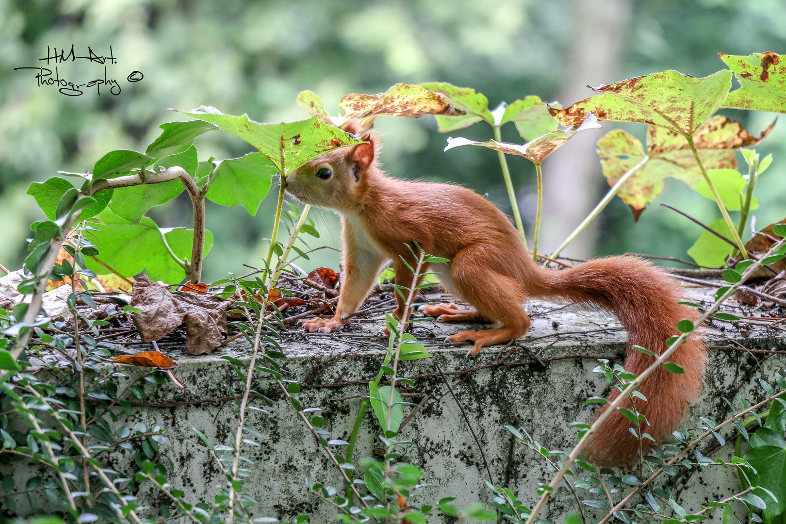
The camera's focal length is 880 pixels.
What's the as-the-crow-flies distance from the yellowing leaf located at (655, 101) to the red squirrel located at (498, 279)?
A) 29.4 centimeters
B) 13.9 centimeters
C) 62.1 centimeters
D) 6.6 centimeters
B

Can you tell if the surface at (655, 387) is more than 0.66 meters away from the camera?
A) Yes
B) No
B

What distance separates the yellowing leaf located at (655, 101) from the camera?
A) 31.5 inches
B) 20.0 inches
B

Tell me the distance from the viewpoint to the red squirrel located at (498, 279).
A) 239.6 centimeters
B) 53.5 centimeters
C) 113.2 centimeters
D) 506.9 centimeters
B

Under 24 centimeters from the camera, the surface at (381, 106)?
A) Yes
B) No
B

